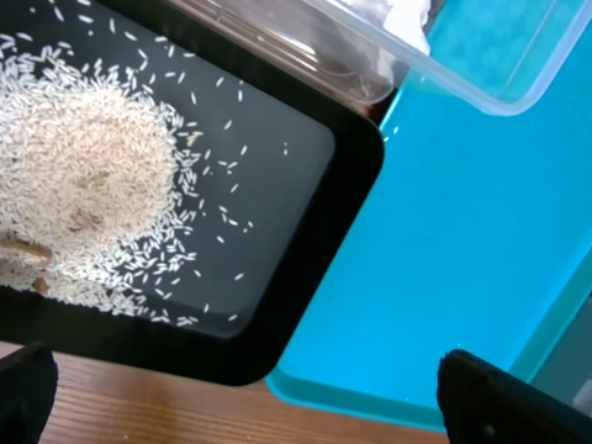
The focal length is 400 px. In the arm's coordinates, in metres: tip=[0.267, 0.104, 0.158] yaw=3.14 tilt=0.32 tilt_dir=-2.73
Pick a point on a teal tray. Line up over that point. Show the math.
Teal tray: pixel (501, 213)
Going straight down, the gripper lands at: (169, 193)
Gap right in the picture ~ 0.272 m
Gap up in the picture ~ -0.037 m
Picture right, in the arm's axes = (cos(yaw), sin(yaw)) = (cos(3.14), sin(3.14)) = (-1.000, 0.002)
Picture up, in the arm's axes = (-sin(yaw), cos(yaw)) = (-0.002, -1.000)
Move = gap right * picture right + gap up * picture up = 0.272 * (-1.000, 0.002) + (-0.037) * (-0.002, -1.000) = (-0.272, 0.038) m
Goal = tip + move = (0.267, 0.104) + (-0.272, 0.038) = (-0.005, 0.142) m
Distance to move = sqrt((-0.272)**2 + 0.038**2) = 0.275 m
Lined up before the move (within 0.02 m)? 0.275 >= 0.02, so no
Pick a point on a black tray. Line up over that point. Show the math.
Black tray: pixel (306, 173)
Going straight down, the gripper lands at: (169, 193)
Gap right in the picture ~ 0.091 m
Gap up in the picture ~ 0.008 m
Picture right, in the arm's axes = (cos(yaw), sin(yaw)) = (cos(3.14), sin(3.14)) = (-1.000, 0.002)
Picture up, in the arm's axes = (-sin(yaw), cos(yaw)) = (-0.002, -1.000)
Move = gap right * picture right + gap up * picture up = 0.091 * (-1.000, 0.002) + 0.008 * (-0.002, -1.000) = (-0.091, -0.008) m
Goal = tip + move = (0.267, 0.104) + (-0.091, -0.008) = (0.176, 0.096) m
Distance to move = sqrt((-0.091)**2 + (-0.008)**2) = 0.091 m
Lined up before the move (within 0.02 m)? 0.091 >= 0.02, so no
